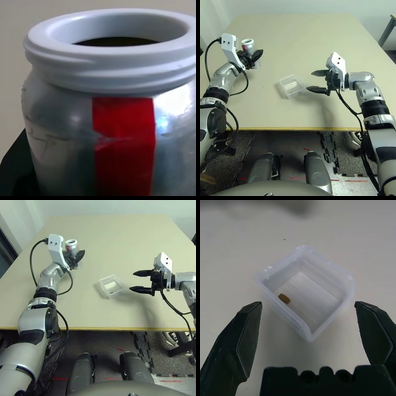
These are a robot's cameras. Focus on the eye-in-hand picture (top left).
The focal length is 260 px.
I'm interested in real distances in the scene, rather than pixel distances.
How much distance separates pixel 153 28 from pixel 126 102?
3.9cm

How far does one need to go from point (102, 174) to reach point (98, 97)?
21mm

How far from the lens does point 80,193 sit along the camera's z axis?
7.2 centimetres

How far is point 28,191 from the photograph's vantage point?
0.08 meters

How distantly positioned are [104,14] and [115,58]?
0.04 m

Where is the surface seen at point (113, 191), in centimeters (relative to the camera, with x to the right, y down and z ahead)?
(0.4, 2.6, 7.1)

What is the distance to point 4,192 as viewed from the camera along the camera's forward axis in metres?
0.07

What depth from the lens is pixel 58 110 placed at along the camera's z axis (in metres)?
0.07

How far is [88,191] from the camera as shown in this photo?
0.07 metres

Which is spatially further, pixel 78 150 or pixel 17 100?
pixel 17 100

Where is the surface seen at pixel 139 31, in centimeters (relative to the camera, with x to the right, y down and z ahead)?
(1.5, -2.5, 9.5)

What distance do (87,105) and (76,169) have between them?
0.02 metres

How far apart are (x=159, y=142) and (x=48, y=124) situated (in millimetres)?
30

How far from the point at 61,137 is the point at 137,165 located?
0.02 meters

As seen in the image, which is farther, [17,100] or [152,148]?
[17,100]

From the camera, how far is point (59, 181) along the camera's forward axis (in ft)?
0.24

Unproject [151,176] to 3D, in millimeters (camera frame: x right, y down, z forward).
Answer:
(15, 21, 69)

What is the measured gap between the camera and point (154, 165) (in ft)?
0.22

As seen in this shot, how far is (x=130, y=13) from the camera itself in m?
0.10

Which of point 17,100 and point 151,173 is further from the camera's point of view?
point 17,100

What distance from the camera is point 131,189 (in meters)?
0.07
